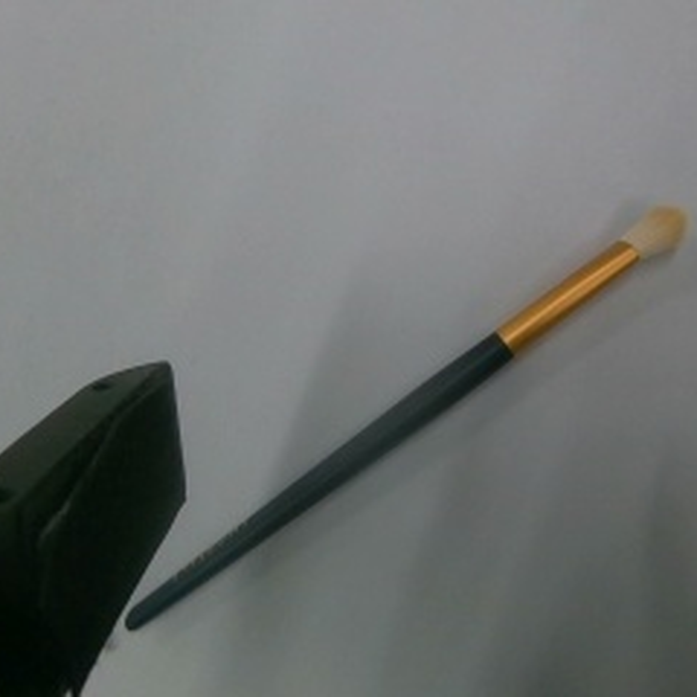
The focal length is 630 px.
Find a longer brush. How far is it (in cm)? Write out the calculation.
Location: (413, 396)
Edge pixels: (128, 629), (681, 214)
Span in the image = √((681 − 128)² + (629 − 214)²) = 691 px
Physical span ≈ 16.1 cm
Distance = focal length × physical span / span in the image = 630 × 16.1 / 691 = 14.7 cm
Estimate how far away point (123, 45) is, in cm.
16.0
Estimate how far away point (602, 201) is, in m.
0.149
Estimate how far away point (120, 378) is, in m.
0.086
